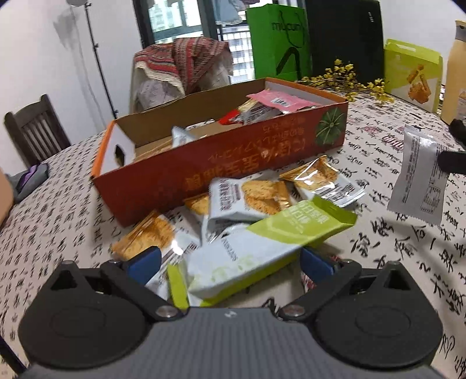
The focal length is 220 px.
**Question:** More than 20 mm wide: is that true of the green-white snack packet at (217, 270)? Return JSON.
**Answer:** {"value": true}

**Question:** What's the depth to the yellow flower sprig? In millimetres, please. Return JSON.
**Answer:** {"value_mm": 470}

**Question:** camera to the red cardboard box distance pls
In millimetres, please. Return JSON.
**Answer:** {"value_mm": 209}

